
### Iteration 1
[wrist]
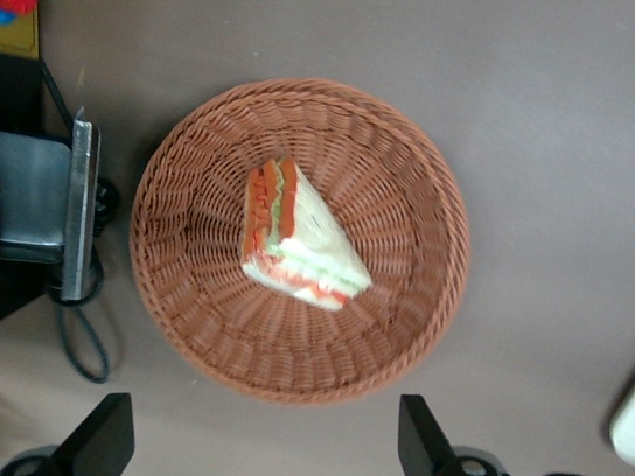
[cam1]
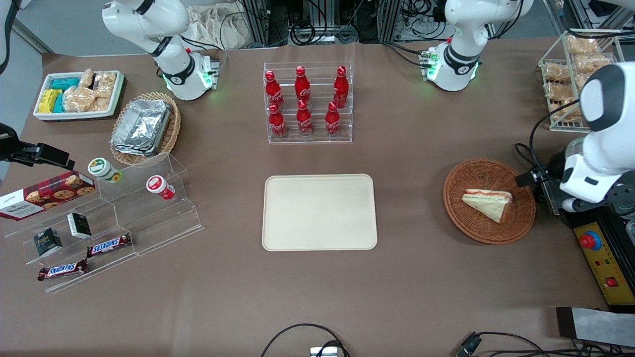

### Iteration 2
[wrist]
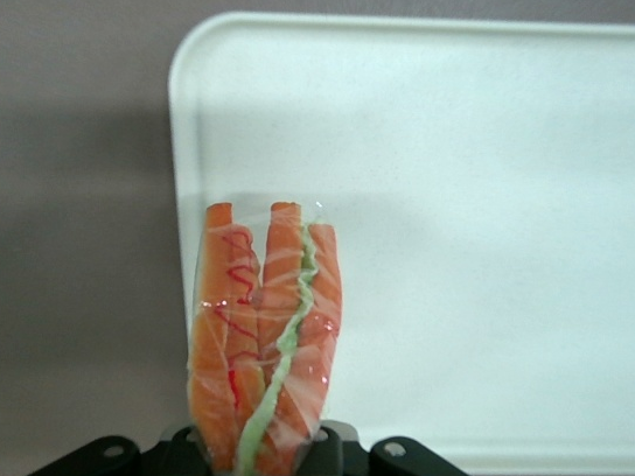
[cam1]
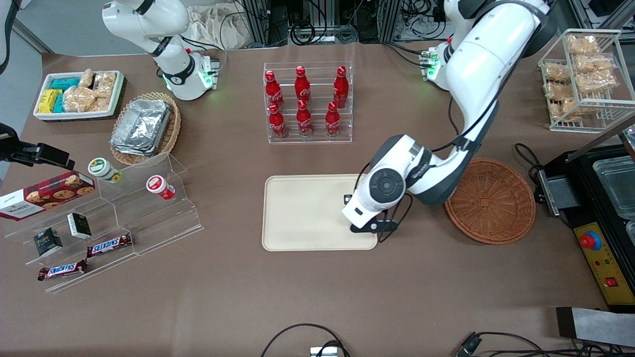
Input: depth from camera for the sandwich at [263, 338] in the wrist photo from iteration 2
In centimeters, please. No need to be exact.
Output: 13
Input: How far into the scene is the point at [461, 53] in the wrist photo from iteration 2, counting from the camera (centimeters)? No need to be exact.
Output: 22
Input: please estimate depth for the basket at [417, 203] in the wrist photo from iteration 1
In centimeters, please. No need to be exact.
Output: 40
